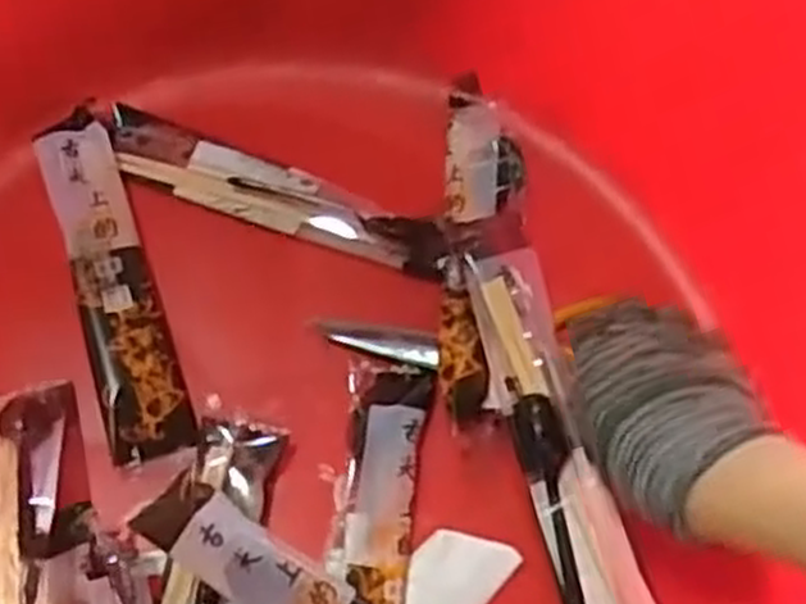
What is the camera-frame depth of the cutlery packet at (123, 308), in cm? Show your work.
Edges: (72, 111), (159, 457)
True size parallel to the image plane ≈ 20.5 cm
Size in pixels = sqrt((159 - 72)^2 + (457 - 111)^2) = 357 px
Focal length ≈ 1030 px
Distance = focal length * true size / size in pixels = 1030 * 20.5 / 357 = 59.1 cm
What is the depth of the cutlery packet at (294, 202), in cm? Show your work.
Edges: (109, 135), (440, 259)
True size parallel to the image plane ≈ 20.8 cm
Size in pixels = sqrt((440 - 109)^2 + (259 - 135)^2) = 353 px
Distance = focal length * true size / size in pixels = 1030 * 20.8 / 353 = 60.7 cm
